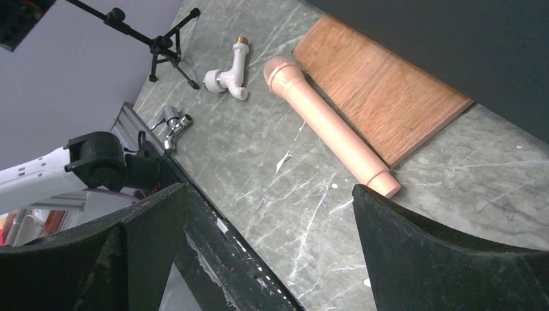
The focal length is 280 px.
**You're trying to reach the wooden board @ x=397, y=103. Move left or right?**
Right

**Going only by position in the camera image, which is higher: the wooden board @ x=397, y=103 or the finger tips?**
The wooden board @ x=397, y=103

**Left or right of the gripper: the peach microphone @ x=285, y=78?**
Right

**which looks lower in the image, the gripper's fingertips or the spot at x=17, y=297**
The spot at x=17, y=297

